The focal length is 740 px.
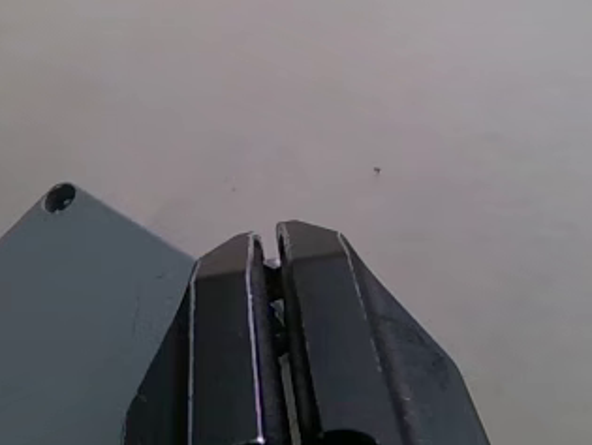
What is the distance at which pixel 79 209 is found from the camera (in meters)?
0.15

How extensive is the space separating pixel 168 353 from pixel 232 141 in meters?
0.15

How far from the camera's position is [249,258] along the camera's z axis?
0.278 ft

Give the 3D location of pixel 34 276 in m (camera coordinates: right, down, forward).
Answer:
(-0.050, 0.010, 0.137)

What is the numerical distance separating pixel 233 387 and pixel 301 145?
0.489 feet

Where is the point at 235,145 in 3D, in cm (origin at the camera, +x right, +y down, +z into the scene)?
(-1.8, -2.3, 21.5)

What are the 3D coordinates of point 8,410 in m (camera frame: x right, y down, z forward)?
(-0.049, 0.032, 0.121)

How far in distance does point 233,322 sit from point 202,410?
0.44 inches

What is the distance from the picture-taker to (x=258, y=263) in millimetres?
84

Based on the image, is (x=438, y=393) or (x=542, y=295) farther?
(x=542, y=295)

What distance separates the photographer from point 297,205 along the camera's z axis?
198mm

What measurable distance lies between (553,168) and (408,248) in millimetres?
43

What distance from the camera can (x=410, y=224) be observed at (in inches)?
7.43

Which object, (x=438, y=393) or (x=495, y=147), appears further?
(x=495, y=147)

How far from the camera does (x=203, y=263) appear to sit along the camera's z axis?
0.09 meters

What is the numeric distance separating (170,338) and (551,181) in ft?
0.46

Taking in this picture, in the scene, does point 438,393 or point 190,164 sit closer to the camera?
point 438,393

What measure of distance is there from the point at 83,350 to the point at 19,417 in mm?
15

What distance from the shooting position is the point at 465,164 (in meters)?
0.20

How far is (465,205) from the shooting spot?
190 mm

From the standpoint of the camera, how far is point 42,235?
14.3 centimetres
